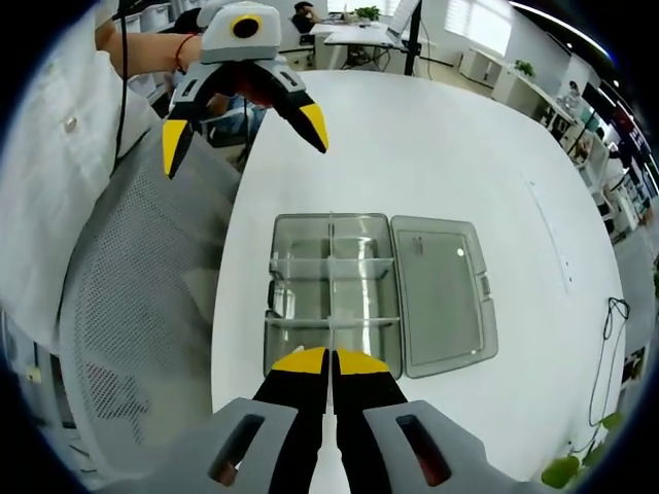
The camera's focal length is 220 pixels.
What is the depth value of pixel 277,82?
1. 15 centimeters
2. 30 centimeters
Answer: 1. 15 centimeters
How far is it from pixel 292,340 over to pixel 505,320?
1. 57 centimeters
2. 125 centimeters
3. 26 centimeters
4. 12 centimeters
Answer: 3. 26 centimeters
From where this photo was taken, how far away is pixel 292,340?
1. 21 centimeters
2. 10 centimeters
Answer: 1. 21 centimeters
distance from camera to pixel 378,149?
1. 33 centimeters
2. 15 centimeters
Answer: 1. 33 centimeters
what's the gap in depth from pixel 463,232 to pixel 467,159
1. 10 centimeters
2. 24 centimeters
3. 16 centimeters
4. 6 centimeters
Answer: 1. 10 centimeters
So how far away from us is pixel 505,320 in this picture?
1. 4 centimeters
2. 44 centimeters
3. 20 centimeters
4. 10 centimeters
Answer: 3. 20 centimeters
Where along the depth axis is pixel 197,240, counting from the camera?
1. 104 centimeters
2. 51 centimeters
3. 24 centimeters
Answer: 3. 24 centimeters
